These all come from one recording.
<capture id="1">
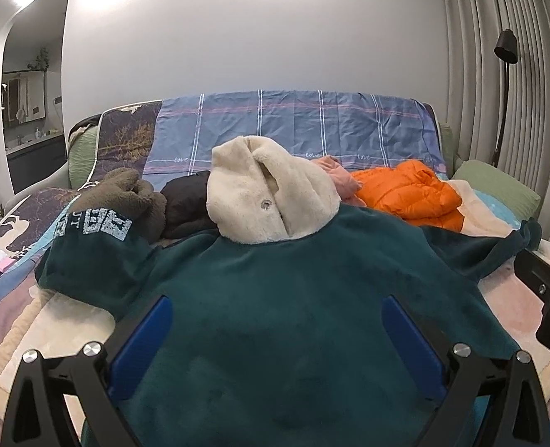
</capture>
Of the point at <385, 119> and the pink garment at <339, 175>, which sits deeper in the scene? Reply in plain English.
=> Farther: the point at <385, 119>
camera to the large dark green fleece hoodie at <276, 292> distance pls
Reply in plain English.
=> 35.5 centimetres.
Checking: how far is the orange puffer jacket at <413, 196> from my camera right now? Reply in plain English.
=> Close to 48.3 centimetres.
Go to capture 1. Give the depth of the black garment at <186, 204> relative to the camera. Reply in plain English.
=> It's roughly 50.0 centimetres from the lens.
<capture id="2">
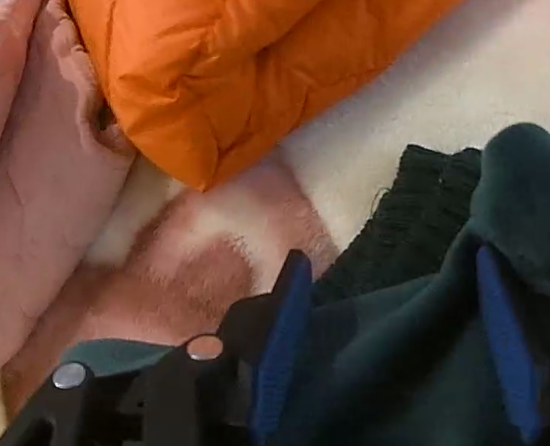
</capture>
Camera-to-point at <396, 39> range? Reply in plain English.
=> Looks like 16.7 centimetres.
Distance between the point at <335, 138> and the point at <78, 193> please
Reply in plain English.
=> About 12.4 centimetres, straight-line.
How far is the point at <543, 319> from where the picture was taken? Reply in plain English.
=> I'd say 8.1 centimetres.
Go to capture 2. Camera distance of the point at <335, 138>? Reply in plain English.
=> It's about 19.0 centimetres away.
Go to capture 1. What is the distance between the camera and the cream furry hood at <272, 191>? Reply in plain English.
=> Close to 46.7 centimetres.
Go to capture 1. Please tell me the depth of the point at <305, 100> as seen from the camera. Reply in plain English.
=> Roughly 120.3 centimetres from the viewpoint.
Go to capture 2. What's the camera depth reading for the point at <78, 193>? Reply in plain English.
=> The depth is 21.1 centimetres.
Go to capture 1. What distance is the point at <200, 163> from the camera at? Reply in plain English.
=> It's 114.1 centimetres away.
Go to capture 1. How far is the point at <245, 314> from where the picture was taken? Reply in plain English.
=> The camera is 32.0 centimetres from the point at <245, 314>.
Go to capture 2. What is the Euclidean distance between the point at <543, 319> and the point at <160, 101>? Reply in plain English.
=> Just about 14.1 centimetres.
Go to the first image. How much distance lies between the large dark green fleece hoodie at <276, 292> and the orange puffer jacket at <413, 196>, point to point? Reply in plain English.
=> Estimated: 35.5 centimetres.
